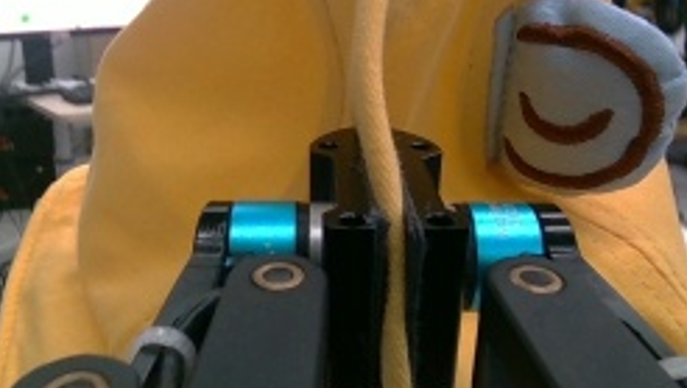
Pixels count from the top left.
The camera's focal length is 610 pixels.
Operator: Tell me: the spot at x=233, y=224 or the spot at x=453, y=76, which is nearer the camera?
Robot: Between the spot at x=233, y=224 and the spot at x=453, y=76, the one that comes first in depth is the spot at x=233, y=224.
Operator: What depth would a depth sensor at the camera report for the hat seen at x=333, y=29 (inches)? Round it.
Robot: The estimated depth of the hat seen at x=333, y=29 from the camera is 5 inches.
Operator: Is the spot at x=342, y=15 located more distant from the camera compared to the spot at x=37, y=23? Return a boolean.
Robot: False
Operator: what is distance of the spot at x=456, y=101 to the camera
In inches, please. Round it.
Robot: The distance between the lens and the spot at x=456, y=101 is 6 inches.
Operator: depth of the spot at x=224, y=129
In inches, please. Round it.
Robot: The spot at x=224, y=129 sits 6 inches from the camera.
